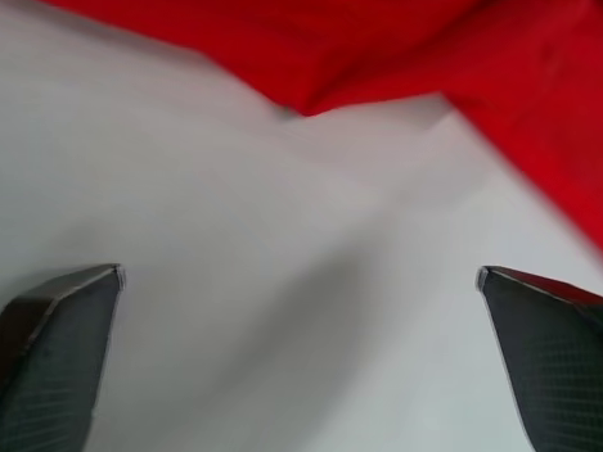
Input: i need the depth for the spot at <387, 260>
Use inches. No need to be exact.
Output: Around 5 in.
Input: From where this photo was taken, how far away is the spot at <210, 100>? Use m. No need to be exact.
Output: Around 0.11 m.
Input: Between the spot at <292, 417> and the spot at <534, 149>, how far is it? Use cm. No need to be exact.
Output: Around 12 cm.
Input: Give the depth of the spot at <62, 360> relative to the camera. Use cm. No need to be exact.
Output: Around 7 cm.
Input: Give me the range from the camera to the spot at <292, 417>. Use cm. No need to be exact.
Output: Around 11 cm.
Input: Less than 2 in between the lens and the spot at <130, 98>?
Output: Nope.
